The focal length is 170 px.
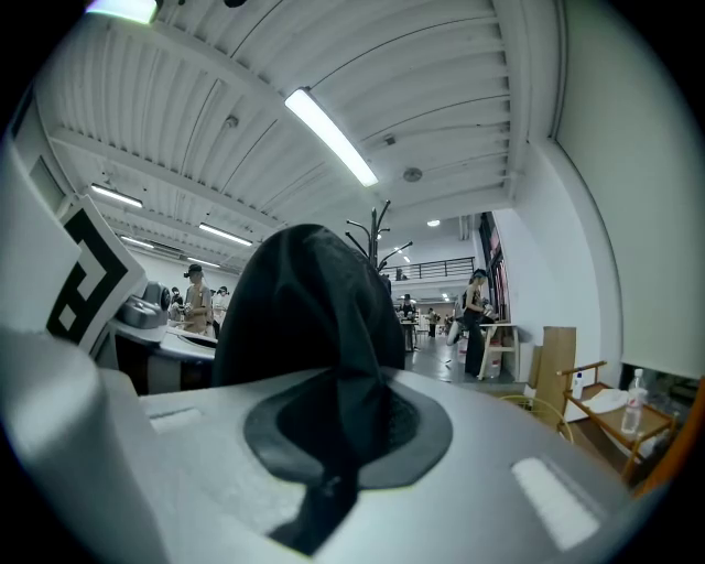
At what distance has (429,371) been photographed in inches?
93.90

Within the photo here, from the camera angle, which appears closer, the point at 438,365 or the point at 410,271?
the point at 438,365

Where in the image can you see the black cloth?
(314, 320)

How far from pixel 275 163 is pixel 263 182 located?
43.1 cm

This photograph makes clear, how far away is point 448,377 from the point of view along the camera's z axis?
2.022m

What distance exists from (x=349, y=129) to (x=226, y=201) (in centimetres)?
222.9

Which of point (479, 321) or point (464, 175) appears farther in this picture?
point (479, 321)

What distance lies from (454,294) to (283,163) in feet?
16.666

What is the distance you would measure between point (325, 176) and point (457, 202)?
6.340ft

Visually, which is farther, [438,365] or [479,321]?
[438,365]

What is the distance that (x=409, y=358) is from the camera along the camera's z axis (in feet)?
10.546

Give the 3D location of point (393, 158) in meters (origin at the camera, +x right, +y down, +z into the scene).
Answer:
(0.459, -1.410, 1.638)

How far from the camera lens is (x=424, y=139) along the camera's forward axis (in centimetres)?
134.2

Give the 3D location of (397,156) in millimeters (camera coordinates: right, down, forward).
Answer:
(494, -1413, 1618)

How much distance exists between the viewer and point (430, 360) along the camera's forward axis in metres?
2.976

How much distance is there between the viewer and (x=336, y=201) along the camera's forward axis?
2463mm

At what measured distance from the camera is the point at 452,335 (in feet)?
8.237

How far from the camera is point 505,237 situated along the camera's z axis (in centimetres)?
239.0
